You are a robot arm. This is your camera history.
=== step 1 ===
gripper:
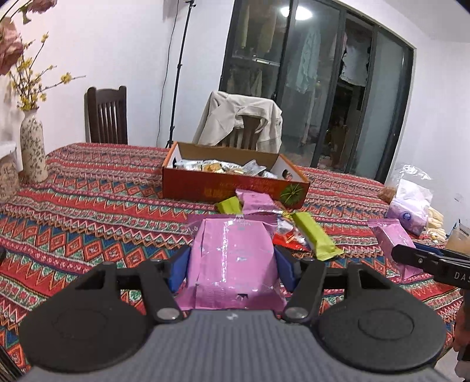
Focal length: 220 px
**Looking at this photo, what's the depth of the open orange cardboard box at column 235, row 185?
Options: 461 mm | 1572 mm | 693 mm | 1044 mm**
461 mm

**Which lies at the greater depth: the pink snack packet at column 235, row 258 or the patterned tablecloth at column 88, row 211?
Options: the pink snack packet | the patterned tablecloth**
the patterned tablecloth

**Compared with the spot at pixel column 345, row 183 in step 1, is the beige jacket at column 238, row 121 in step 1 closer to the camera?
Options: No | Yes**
No

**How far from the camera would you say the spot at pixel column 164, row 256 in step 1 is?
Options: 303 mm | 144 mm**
303 mm

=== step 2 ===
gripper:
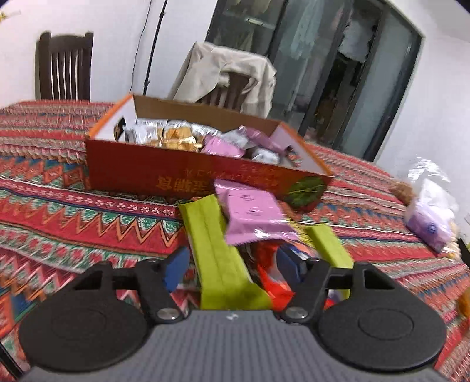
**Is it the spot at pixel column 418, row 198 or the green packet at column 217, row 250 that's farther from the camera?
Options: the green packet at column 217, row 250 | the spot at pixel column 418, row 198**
the spot at pixel column 418, row 198

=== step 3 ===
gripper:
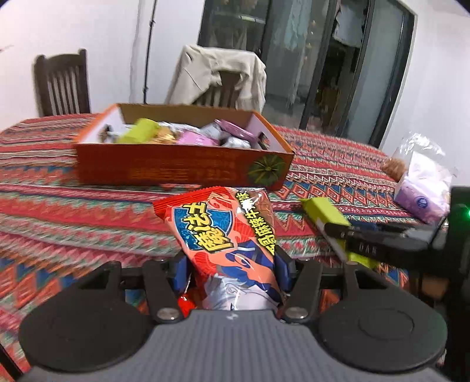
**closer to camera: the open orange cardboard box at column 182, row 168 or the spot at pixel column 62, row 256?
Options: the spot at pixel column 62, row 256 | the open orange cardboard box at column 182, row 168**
the spot at pixel column 62, row 256

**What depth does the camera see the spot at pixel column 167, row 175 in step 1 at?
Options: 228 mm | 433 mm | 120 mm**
433 mm

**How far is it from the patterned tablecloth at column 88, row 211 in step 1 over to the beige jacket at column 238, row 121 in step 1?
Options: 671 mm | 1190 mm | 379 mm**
1190 mm

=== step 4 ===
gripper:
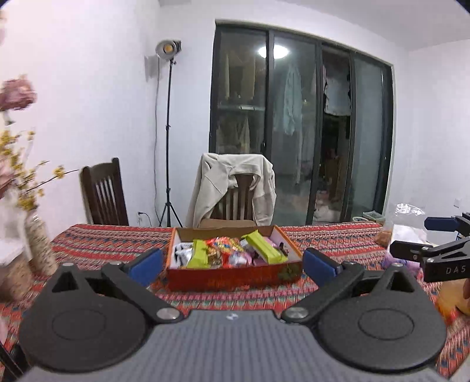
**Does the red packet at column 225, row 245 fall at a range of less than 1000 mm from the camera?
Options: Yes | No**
Yes

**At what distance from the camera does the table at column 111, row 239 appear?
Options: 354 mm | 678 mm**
678 mm

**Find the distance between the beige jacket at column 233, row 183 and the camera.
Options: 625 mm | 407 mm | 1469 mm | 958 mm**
1469 mm

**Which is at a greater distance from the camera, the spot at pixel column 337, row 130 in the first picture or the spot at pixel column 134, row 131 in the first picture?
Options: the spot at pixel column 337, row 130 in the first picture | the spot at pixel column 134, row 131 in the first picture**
the spot at pixel column 337, row 130 in the first picture

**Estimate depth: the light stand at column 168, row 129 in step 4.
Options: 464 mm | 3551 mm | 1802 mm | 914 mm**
1802 mm

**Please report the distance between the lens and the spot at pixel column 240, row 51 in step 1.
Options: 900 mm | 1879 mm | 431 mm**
1879 mm

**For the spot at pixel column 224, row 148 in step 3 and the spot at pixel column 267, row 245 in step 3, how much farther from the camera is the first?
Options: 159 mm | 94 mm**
159 mm

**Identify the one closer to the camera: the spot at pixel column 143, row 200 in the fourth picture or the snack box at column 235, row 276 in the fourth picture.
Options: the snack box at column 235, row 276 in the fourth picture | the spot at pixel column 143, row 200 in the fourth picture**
the snack box at column 235, row 276 in the fourth picture

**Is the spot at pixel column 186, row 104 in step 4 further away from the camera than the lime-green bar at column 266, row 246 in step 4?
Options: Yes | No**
Yes

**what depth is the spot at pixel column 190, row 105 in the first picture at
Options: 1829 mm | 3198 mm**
1829 mm

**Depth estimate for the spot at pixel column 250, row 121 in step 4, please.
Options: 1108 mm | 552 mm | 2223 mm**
2223 mm

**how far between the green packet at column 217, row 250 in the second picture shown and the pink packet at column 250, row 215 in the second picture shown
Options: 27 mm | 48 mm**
48 mm

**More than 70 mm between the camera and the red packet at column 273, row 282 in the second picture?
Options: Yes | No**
Yes

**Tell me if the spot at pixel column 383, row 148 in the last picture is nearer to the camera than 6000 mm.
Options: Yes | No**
Yes

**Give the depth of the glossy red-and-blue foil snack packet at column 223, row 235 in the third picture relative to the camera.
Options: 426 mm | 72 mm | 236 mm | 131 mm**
131 mm

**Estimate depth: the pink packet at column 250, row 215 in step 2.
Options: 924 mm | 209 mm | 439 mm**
209 mm

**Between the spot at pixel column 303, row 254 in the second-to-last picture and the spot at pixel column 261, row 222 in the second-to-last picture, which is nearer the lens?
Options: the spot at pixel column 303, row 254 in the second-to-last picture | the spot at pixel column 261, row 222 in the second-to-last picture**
the spot at pixel column 261, row 222 in the second-to-last picture

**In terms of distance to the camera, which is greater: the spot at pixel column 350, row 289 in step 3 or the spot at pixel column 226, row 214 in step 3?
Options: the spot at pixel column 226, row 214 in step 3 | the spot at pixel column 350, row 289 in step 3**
the spot at pixel column 226, row 214 in step 3

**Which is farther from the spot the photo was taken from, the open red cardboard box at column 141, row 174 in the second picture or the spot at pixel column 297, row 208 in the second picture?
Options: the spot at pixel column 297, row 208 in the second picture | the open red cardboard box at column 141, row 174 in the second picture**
the spot at pixel column 297, row 208 in the second picture

